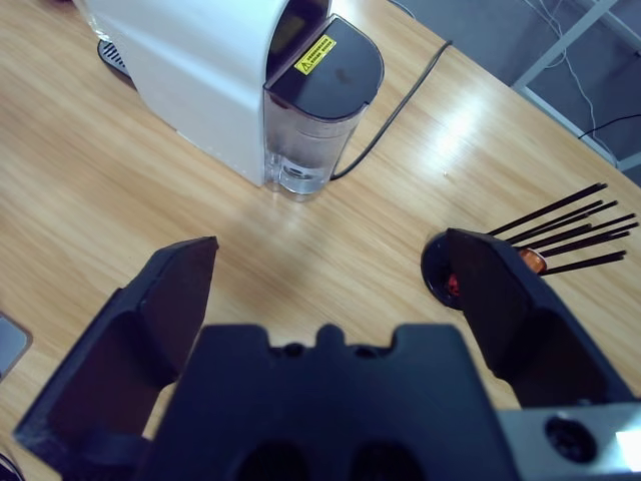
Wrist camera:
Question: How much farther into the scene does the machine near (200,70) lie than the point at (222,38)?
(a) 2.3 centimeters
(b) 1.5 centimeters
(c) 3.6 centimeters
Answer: (c)

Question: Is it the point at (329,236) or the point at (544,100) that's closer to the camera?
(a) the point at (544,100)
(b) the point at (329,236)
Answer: (b)

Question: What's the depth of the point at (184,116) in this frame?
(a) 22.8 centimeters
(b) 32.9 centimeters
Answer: (b)

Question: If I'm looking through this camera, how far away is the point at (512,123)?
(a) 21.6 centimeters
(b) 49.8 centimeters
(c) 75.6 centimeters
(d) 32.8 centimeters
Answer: (b)

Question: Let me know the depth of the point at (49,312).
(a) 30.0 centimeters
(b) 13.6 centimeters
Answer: (a)

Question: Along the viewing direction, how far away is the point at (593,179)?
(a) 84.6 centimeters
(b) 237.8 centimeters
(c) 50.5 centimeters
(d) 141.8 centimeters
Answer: (c)

